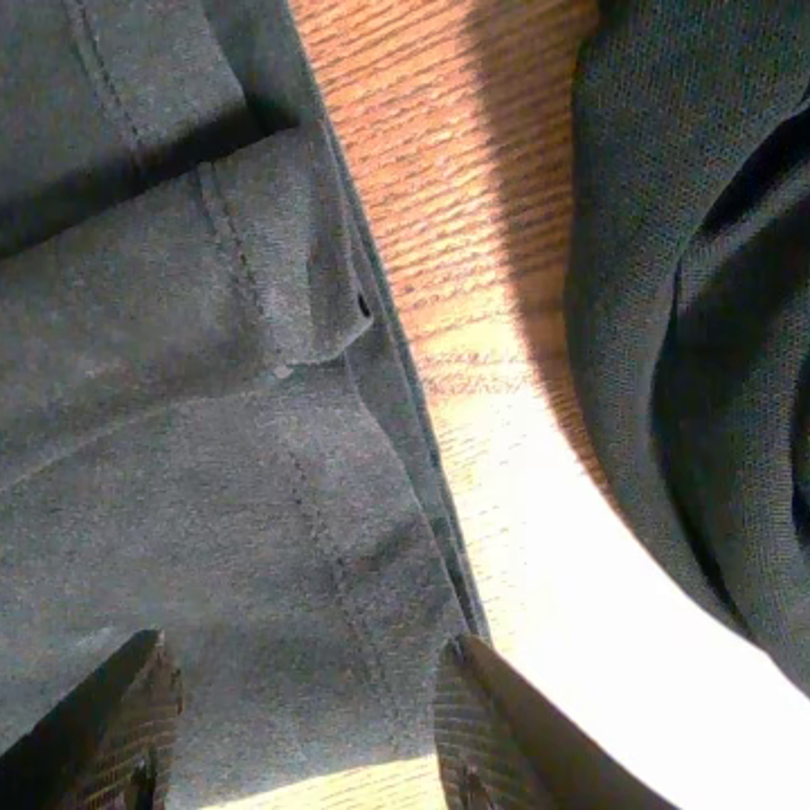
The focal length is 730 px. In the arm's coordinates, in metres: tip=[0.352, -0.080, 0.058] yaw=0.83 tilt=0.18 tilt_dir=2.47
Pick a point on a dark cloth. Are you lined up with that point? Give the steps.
Dark cloth: at (797, 289)
Where the gripper would land: (308, 498)
Error right in the image ~ 0.084 m
Error up in the image ~ 0.046 m
Image right, in the arm's axes = (cos(yaw), sin(yaw)) = (cos(0.83), sin(0.83)) = (0.675, 0.738)
Image up, in the arm's axes = (-sin(yaw), cos(yaw)) = (-0.738, 0.675)
Move = error right * image right + error up * image up = 0.084 * (0.675, 0.738) + 0.046 * (-0.738, 0.675) = (0.023, 0.093) m
Target = tip + move = (0.352, -0.080) + (0.023, 0.093) = (0.375, 0.013) m
Distance to move = sqrt(0.023**2 + 0.093**2) = 0.096 m
Lined up (within 0.02 m)? 0.096 >= 0.02, so no
